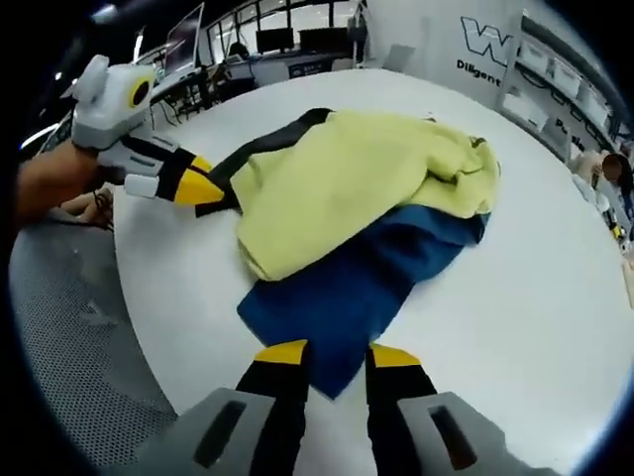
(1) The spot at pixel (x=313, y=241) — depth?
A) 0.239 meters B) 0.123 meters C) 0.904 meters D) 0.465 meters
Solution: B
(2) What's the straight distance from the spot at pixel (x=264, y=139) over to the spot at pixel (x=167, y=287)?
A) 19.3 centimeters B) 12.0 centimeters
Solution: A
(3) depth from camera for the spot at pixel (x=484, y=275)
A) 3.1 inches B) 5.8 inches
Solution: B
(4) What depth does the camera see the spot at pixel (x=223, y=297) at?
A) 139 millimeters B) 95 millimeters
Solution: A
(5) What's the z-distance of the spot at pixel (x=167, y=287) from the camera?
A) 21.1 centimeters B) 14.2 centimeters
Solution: B
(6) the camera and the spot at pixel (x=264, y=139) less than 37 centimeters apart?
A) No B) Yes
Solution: B
